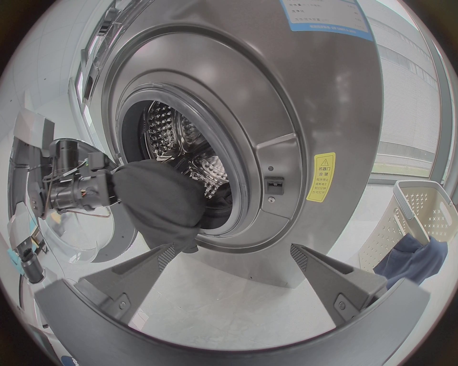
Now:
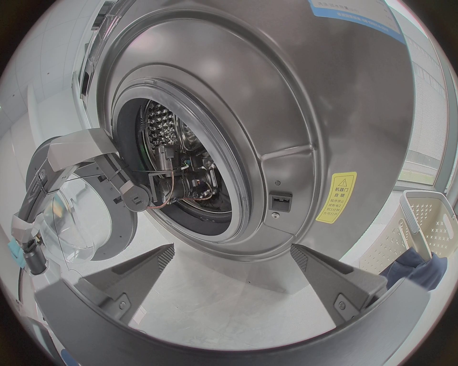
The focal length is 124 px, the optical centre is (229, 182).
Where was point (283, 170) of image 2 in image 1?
[275, 157]
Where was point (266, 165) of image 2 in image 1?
[260, 154]
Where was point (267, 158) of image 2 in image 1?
[261, 147]
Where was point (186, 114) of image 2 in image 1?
[191, 113]
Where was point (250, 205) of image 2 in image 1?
[248, 192]
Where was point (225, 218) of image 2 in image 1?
[225, 213]
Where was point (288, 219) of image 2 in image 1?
[282, 202]
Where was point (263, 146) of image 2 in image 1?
[256, 137]
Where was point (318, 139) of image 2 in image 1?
[300, 128]
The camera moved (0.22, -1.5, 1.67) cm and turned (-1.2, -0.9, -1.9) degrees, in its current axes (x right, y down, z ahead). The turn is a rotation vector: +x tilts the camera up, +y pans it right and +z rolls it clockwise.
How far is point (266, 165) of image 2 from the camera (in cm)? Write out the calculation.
Same point in image 1: (260, 154)
Lens distortion: small
With the camera's turn undone = (260, 154) rotated by (1.2, 0.9, 1.9) degrees = (263, 152)
Shift in y = 152 - 165 = -13 px
Pixels from centre = 152 - 182 = -30 px
Depth = (focal length * move down - pixels from centre * move ahead) / shift = (124 * (-1.5) - (-30) * 1.67) / (-13) = (-186 - (-50.1)) / (-13) = -135.9 / (-13) = 10.5 cm
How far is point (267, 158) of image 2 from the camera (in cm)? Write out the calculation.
Same point in image 1: (261, 147)
Lens distortion: small
With the camera's turn undone = (261, 147) rotated by (1.2, 0.9, 1.9) degrees = (264, 145)
Shift in y = 145 - 158 = -13 px
Pixels from centre = 145 - 182 = -37 px
Depth = (focal length * move down - pixels from centre * move ahead) / shift = (124 * (-1.5) - (-37) * 1.67) / (-13) = (-186 - (-61.79)) / (-13) = -124.21 / (-13) = 9.6 cm
